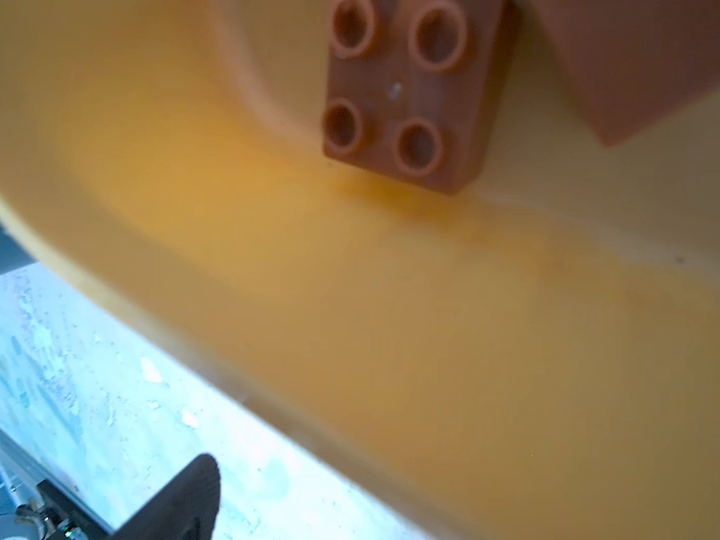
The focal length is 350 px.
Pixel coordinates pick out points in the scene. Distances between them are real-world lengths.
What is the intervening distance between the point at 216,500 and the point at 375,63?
10.5 centimetres

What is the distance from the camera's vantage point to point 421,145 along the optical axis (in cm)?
6.4

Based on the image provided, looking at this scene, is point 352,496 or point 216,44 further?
point 352,496

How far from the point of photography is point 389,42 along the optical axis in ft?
0.200

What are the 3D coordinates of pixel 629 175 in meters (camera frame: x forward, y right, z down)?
(0.065, 0.052, -0.017)

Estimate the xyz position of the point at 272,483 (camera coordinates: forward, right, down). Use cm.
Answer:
(18.5, -4.5, 10.3)

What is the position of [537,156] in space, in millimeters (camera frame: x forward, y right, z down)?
(72, 38, -22)

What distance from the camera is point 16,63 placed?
0.069 m

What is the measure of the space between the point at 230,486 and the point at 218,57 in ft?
0.686

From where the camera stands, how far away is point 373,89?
0.211 feet

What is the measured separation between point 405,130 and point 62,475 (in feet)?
1.842

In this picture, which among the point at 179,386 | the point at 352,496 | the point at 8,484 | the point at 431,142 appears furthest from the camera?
the point at 8,484

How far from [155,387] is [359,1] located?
22.7 centimetres

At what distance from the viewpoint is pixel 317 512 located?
0.560ft

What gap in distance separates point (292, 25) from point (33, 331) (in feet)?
1.109

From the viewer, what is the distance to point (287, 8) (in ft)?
0.287

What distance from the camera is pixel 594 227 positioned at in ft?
0.231

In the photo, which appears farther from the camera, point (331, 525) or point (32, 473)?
point (32, 473)

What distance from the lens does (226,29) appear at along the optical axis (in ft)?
0.310

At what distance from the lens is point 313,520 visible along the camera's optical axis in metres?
0.176

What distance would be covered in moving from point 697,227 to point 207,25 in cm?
11.9

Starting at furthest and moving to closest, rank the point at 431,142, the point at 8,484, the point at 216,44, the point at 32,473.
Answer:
the point at 8,484 → the point at 32,473 → the point at 216,44 → the point at 431,142

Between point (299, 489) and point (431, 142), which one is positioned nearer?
point (431, 142)
